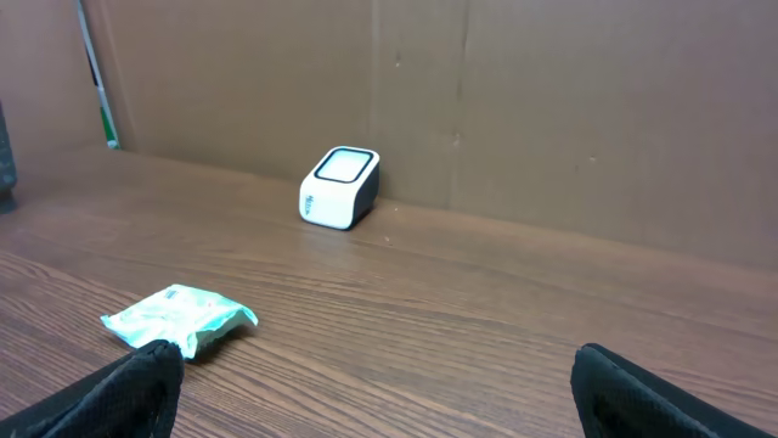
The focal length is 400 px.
Prompt: is the gripper right of the teal pack seen at (185, 315)
Response: Yes

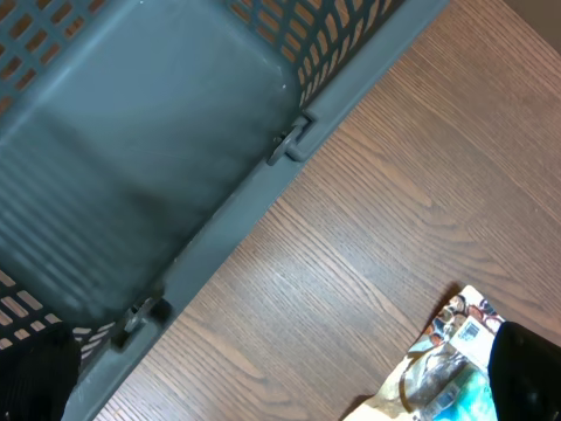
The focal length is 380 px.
Prompt: is the gripper right of the grey basket seen at (111, 124)
Response: Yes

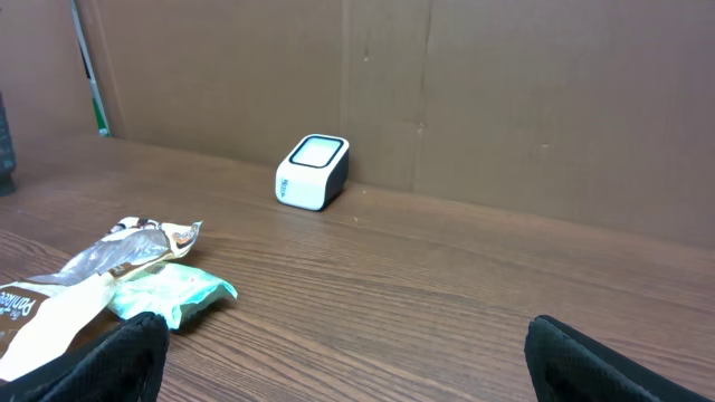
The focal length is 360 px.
Prompt: is the gripper right of the teal pack seen at (172, 292)
Response: Yes

